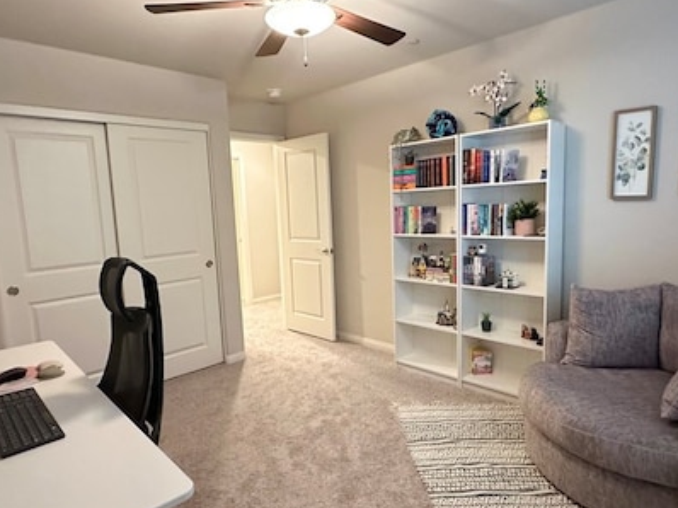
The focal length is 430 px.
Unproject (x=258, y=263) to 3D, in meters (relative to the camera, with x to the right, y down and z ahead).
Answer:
(-1.13, 0.13, 6.06)

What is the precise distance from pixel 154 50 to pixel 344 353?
279 centimetres

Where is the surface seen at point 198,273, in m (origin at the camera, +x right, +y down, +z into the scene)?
(-1.16, 0.16, 3.59)

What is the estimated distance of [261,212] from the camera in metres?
5.99

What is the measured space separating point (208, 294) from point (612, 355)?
291 centimetres

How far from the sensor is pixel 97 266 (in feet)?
10.1

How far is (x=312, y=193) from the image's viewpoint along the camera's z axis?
4197 mm

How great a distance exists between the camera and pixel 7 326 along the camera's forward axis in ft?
9.02

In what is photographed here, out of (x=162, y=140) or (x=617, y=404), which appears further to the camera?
(x=162, y=140)

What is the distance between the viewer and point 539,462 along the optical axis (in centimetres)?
206

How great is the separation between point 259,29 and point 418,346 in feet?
8.67

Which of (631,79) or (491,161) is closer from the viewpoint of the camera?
(631,79)

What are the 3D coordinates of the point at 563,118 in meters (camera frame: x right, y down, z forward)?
(1.41, -0.85, 2.69)

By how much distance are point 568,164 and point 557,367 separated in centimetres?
127

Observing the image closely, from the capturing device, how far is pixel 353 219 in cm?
402

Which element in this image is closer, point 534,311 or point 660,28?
point 660,28

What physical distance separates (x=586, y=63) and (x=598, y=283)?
4.33 ft

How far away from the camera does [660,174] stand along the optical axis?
236cm

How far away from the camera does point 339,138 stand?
13.1ft

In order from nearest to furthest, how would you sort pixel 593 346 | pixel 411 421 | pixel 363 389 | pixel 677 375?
pixel 677 375 → pixel 593 346 → pixel 411 421 → pixel 363 389

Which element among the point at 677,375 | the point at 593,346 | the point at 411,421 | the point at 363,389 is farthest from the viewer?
the point at 363,389

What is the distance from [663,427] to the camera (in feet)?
5.51

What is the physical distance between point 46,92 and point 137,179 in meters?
0.75
